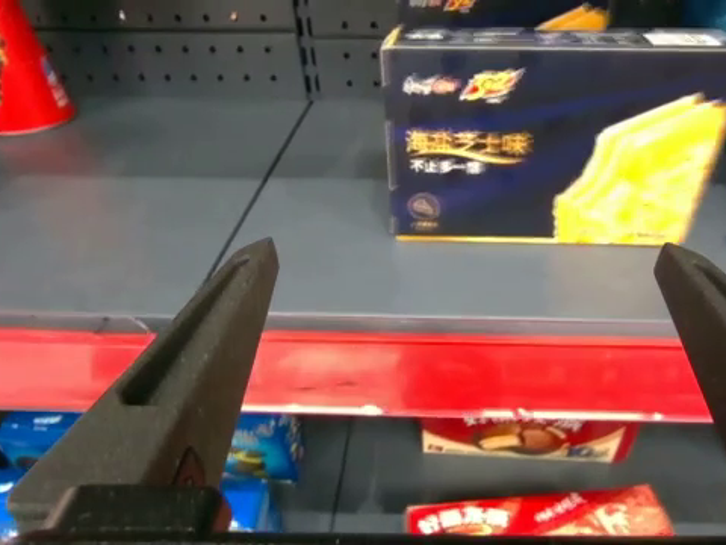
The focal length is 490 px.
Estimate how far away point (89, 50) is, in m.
0.466
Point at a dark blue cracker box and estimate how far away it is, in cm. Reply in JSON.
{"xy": [560, 127], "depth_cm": 24.0}
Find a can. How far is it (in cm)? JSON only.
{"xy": [8, 84], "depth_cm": 39.2}
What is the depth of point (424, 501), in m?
0.597
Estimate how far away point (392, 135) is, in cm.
24.8
